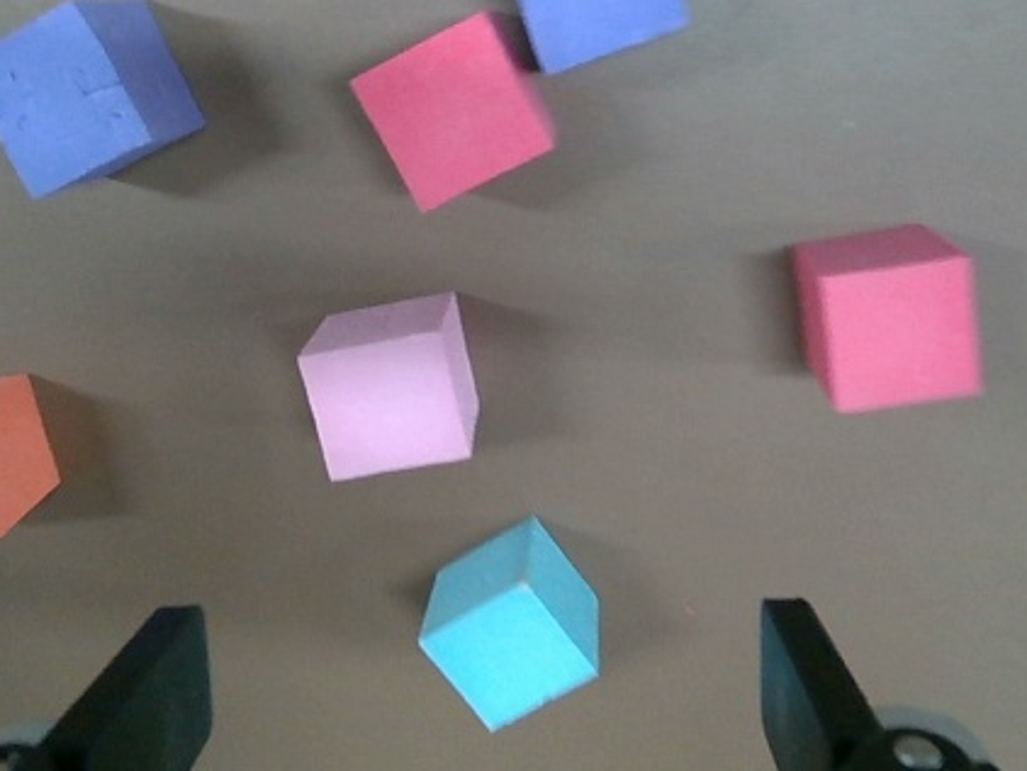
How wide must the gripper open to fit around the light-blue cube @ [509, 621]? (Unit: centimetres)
around 8.2cm

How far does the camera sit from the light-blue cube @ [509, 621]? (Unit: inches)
around 16.9in

